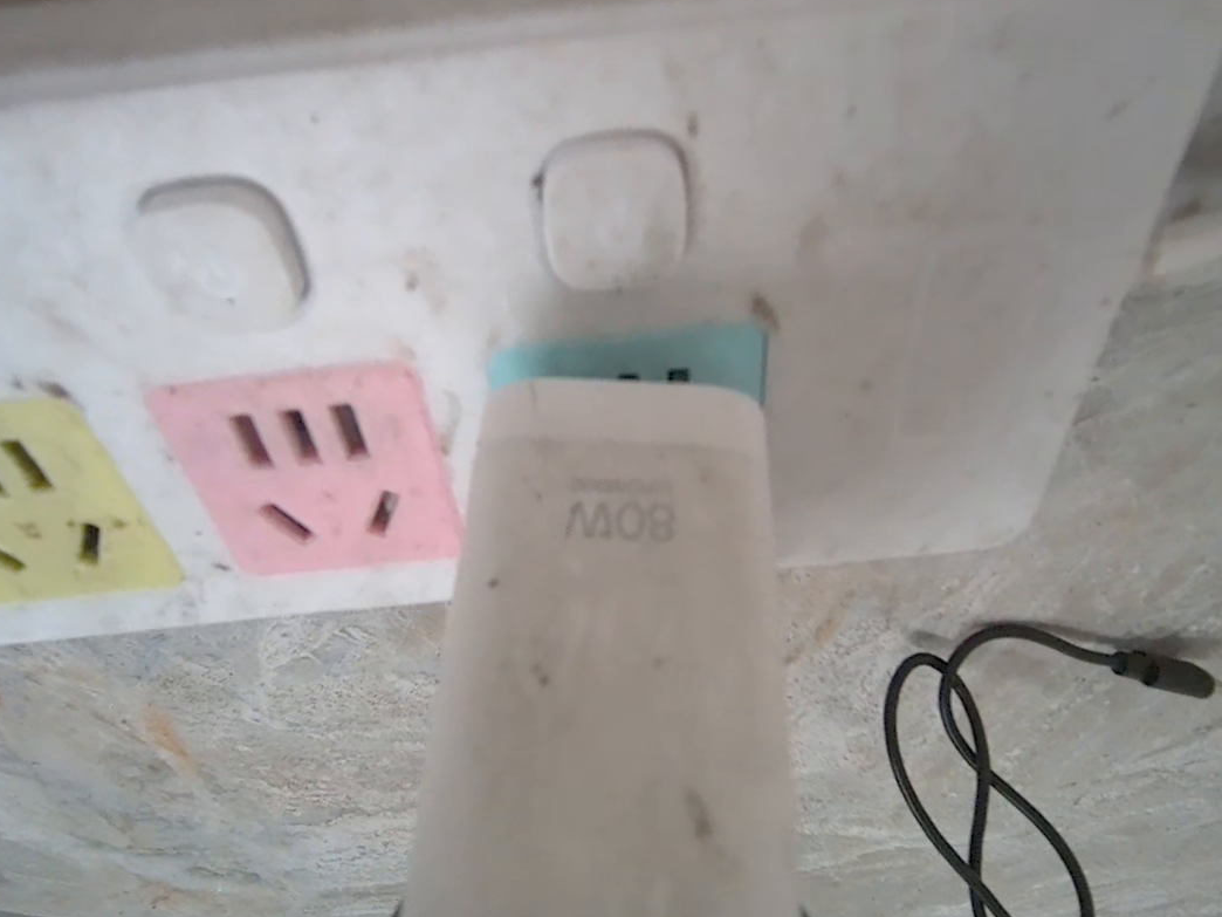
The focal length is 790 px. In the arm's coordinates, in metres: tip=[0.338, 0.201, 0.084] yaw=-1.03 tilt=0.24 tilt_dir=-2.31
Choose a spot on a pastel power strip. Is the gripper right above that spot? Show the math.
Pastel power strip: at (368, 189)
Going straight down, the gripper lands at: (587, 470)
Gap right in the image ≈ -0.024 m
Gap up in the image ≈ 0.065 m
Image right, in the arm's axes = (cos(yaw), sin(yaw)) = (cos(-1.03), sin(-1.03)) = (0.515, -0.857)
Image up, in the arm's axes = (-sin(yaw), cos(yaw)) = (0.857, 0.515)
Move = gap right · image right + gap up · image up = -0.024 · (0.515, -0.857) + 0.065 · (0.857, 0.515) = (0.043, 0.054) m
Goal = tip + move = (0.338, 0.201) + (0.043, 0.054) = (0.381, 0.255) m
Length of the move = √(0.043² + 0.054²) = 0.069 m
Lined up (within 0.02 m)? 0.069 ≥ 0.02, so no
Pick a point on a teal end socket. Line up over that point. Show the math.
Teal end socket: at (630, 353)
Going straight down, the gripper lands at: (587, 470)
Gap right in the image ≈ 0.005 m
Gap up in the image ≈ 0.044 m
Image right, in the arm's axes = (cos(yaw), sin(yaw)) = (cos(-1.03), sin(-1.03)) = (0.515, -0.857)
Image up, in the arm's axes = (-sin(yaw), cos(yaw)) = (0.857, 0.515)
Move = gap right · image right + gap up · image up = 0.005 · (0.515, -0.857) + 0.044 · (0.857, 0.515) = (0.040, 0.018) m
Goal = tip + move = (0.338, 0.201) + (0.040, 0.018) = (0.378, 0.219) m
Length of the move = √(0.040² + 0.018²) = 0.044 m
Lined up before moving (within 0.02 m)? 0.044 ≥ 0.02, so no
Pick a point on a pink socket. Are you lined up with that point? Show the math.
Pink socket: at (308, 469)
Going straight down, the gripper lands at: (587, 470)
Gap right in the image ≈ -0.041 m
Gap up in the image ≈ 0.025 m
Image right, in the arm's axes = (cos(yaw), sin(yaw)) = (cos(-1.03), sin(-1.03)) = (0.515, -0.857)
Image up, in the arm's axes = (-sin(yaw), cos(yaw)) = (0.857, 0.515)
Move = gap right · image right + gap up · image up = -0.041 · (0.515, -0.857) + 0.025 · (0.857, 0.515) = (0.000, 0.048) m
Goal = tip + move = (0.338, 0.201) + (0.000, 0.048) = (0.338, 0.249) m
Length of the move = √(0.000² + 0.048²) = 0.048 m
Lined up (within 0.02 m)? 0.048 ≥ 0.02, so no
